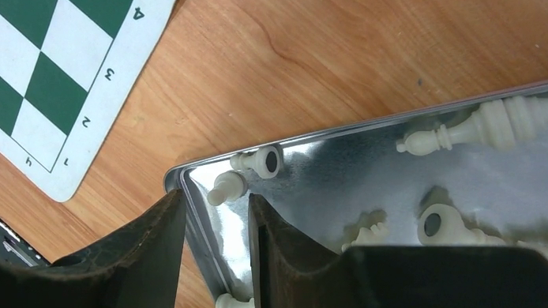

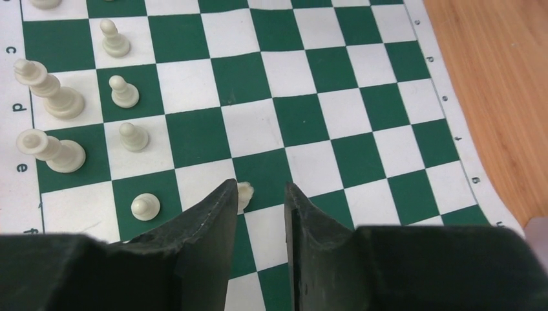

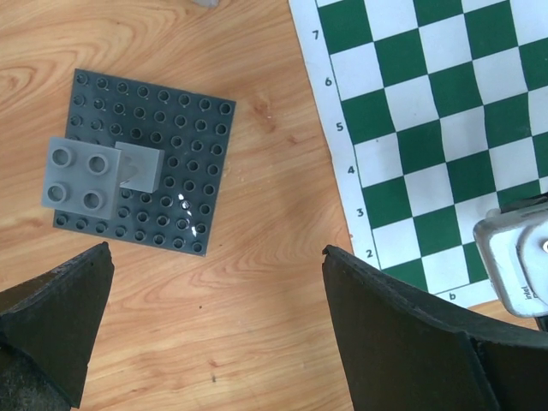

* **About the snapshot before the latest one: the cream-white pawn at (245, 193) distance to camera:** 17.7 cm.
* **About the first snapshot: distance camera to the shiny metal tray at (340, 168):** 15.8 cm.
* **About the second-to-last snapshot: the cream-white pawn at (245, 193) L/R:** Left.
